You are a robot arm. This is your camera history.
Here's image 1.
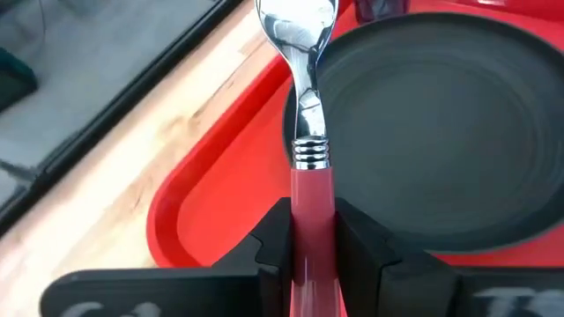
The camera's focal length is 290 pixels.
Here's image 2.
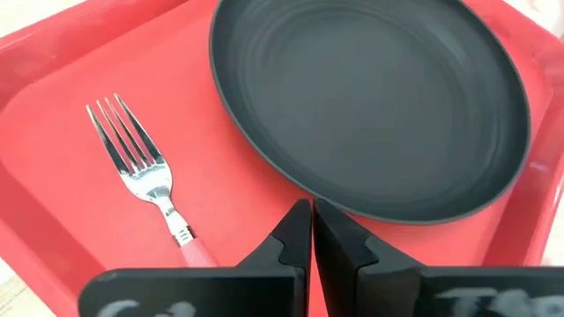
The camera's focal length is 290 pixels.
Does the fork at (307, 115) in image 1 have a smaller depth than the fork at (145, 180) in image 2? yes
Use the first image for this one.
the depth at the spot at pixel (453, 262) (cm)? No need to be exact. 22 centimetres
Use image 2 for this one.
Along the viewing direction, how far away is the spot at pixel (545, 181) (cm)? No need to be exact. 22 centimetres
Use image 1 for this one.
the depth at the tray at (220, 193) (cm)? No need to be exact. 30 centimetres
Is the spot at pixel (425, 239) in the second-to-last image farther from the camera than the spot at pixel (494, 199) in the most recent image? yes
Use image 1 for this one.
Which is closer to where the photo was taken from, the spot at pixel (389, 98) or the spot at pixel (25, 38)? the spot at pixel (389, 98)
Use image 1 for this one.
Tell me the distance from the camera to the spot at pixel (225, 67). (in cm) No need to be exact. 39 centimetres
